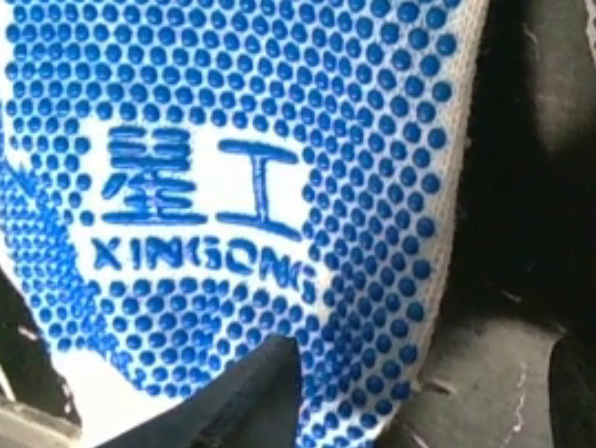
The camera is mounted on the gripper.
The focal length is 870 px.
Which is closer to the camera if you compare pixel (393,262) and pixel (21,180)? pixel (393,262)
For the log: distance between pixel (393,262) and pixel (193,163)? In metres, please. 0.044 meters
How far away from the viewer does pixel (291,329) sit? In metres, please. 0.163 meters
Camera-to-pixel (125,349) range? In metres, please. 0.180 meters
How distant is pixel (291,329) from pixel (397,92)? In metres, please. 0.052 meters
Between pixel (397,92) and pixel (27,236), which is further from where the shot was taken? pixel (27,236)
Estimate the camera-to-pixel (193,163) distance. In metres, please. 0.164 meters
